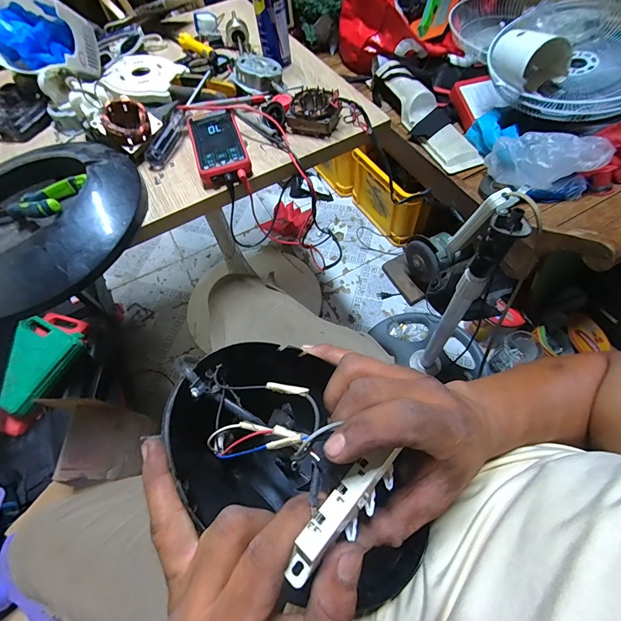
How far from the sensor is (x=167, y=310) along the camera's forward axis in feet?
4.294

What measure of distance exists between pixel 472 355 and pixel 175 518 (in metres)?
1.074

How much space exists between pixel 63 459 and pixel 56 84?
0.710 metres

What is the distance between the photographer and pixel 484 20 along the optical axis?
1.181 m

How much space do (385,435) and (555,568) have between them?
121 millimetres

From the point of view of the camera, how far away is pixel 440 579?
219mm

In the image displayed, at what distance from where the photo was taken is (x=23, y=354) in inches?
35.45

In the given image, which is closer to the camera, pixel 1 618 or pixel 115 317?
pixel 1 618

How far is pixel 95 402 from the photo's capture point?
83.3 centimetres

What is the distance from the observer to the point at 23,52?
1.885ft

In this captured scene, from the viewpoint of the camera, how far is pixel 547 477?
22.1 cm

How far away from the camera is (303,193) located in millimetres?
1511

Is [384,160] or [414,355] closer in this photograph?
[414,355]

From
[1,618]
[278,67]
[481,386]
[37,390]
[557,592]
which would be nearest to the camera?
[557,592]

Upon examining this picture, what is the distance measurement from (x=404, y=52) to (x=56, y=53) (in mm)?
959

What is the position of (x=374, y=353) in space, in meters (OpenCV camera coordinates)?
(0.099, 0.065, 0.517)

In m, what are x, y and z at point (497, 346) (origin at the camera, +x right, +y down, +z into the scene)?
(0.620, 0.119, 1.111)

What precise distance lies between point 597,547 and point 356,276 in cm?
115.9

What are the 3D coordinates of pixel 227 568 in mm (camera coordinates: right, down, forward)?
(-42, 133, 180)

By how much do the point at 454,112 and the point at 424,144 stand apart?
0.169 meters

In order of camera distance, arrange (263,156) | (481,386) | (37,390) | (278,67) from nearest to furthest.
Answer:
(481,386), (263,156), (278,67), (37,390)

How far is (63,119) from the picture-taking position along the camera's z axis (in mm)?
597

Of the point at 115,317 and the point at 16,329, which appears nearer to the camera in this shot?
the point at 16,329
